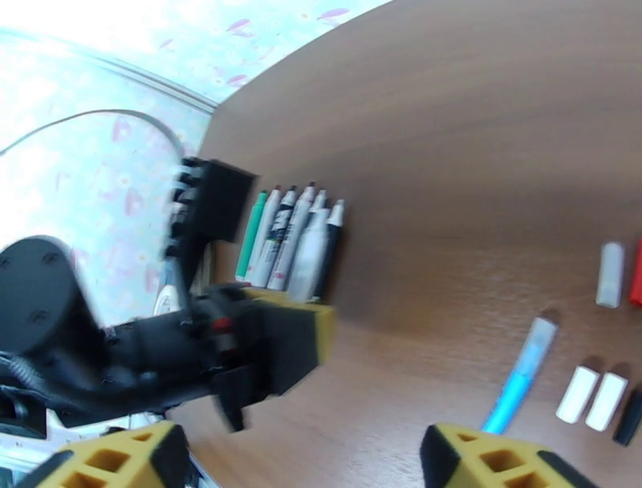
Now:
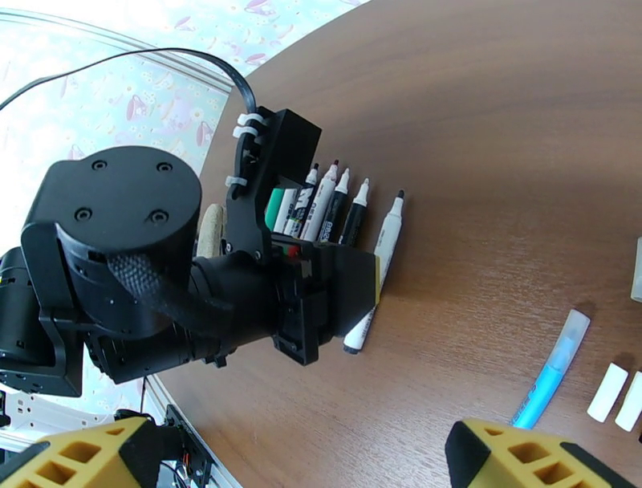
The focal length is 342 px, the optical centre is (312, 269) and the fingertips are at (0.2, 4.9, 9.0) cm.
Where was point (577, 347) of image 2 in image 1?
[543, 353]
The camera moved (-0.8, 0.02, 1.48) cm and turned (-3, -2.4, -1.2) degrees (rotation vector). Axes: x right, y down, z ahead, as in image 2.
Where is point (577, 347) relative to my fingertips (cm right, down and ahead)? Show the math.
In image 1: (543, 353)
Lens distortion: too large to triangulate
Depth ≈ 14.3 cm
Right of the camera ≈ 15.3 cm
Down from the camera ≈ 4.5 cm
From the fingertips = (right, down, depth) − fingertips = (15.3, 4.5, 14.3) − (0.2, 4.9, 9.0) = (15.1, -0.4, 5.3) cm
Is that point where the fingertips would close? no
